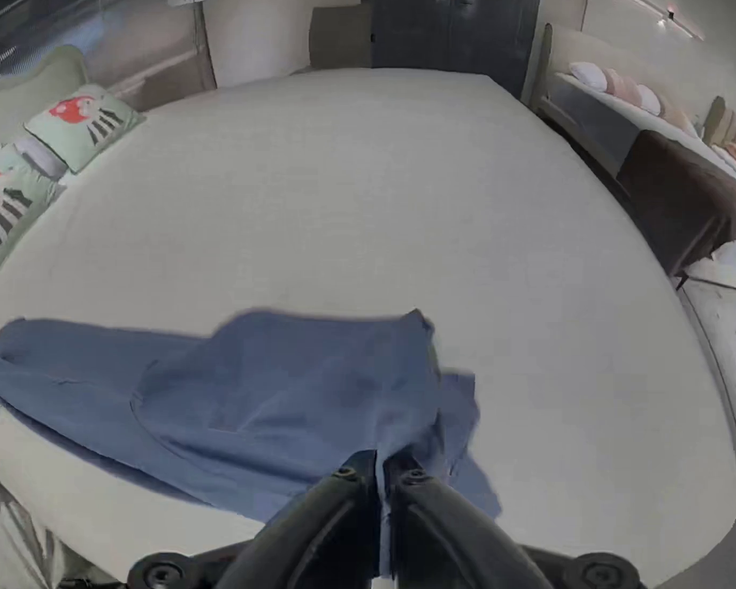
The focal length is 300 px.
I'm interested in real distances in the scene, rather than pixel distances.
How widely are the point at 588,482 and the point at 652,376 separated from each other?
0.464 feet

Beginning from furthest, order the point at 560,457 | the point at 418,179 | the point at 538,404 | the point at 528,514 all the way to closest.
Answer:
the point at 418,179
the point at 538,404
the point at 560,457
the point at 528,514

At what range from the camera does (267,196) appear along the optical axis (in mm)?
388

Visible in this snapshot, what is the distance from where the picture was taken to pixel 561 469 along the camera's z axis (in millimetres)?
169

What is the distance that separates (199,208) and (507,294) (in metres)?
0.413

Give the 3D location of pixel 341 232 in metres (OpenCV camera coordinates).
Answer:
(-0.029, -0.067, 0.327)

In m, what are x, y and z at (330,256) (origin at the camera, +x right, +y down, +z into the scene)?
(-0.038, -0.038, 0.304)

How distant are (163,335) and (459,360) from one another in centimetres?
26.9

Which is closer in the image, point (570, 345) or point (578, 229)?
point (570, 345)

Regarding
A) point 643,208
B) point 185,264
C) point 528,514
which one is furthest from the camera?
point 643,208

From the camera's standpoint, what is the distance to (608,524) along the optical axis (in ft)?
0.437

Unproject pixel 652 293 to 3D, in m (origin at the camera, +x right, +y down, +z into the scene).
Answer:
(0.351, -0.011, 0.267)

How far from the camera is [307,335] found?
9.19 inches

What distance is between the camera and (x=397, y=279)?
0.281 m

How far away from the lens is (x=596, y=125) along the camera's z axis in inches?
54.44

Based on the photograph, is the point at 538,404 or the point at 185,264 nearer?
the point at 538,404

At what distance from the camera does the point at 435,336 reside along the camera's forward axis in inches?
9.54

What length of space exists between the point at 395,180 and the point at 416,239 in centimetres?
12.8

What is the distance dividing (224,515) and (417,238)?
301mm

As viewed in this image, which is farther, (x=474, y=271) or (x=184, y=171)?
(x=184, y=171)

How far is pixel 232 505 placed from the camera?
0.484ft

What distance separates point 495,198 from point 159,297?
42.4 centimetres

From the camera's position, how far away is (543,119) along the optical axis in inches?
83.39
